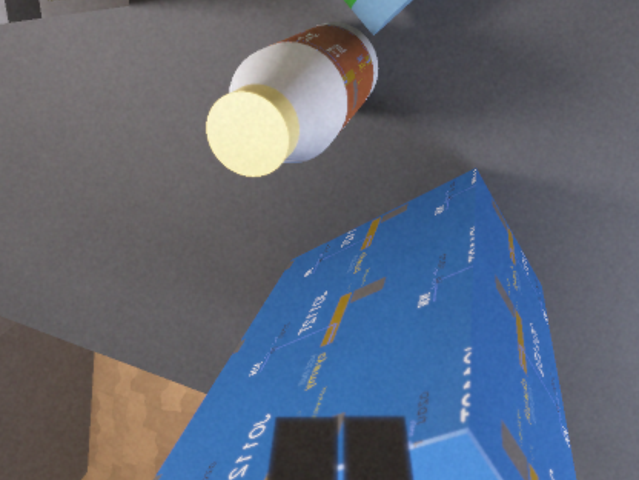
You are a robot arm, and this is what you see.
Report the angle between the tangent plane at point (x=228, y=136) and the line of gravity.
roughly 90 degrees
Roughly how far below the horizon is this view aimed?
roughly 59 degrees
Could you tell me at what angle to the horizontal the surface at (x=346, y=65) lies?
roughly 90 degrees
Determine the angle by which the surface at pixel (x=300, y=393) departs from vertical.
roughly 0 degrees
